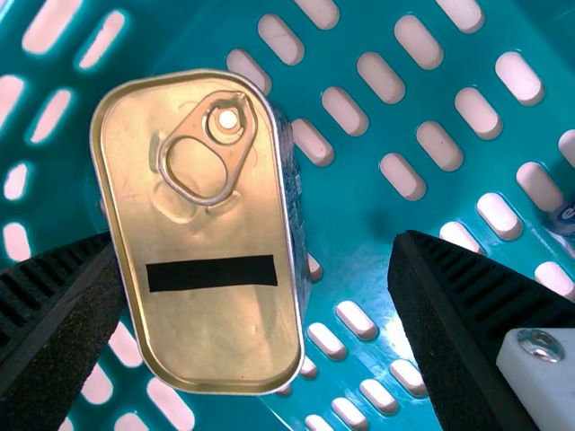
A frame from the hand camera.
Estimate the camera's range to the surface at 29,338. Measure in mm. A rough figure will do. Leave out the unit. 71
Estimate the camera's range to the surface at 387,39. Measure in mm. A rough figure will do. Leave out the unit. 132
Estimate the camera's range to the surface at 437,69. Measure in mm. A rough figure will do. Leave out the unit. 132
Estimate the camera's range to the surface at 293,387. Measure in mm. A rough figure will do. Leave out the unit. 172
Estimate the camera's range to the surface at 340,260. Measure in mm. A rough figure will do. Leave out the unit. 154
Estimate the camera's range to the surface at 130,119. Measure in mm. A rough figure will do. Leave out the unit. 94
